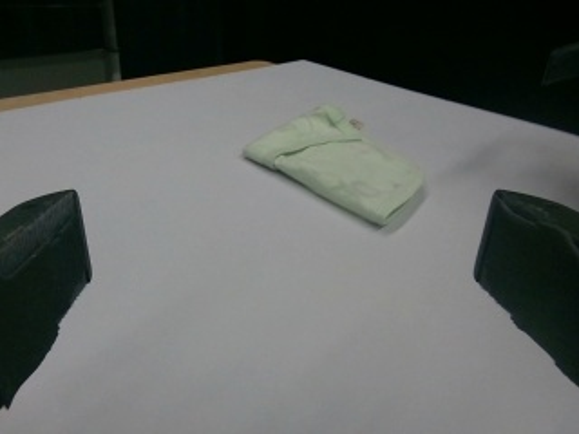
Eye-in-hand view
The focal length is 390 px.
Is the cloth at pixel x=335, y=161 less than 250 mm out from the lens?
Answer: nope
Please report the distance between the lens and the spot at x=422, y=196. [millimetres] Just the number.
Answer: 329
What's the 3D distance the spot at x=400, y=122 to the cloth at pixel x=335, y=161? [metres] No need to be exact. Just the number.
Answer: 0.19
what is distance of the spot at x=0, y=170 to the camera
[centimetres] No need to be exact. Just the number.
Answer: 27
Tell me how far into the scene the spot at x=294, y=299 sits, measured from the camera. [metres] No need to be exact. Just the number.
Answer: 0.21
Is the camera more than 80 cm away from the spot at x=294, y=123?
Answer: nope
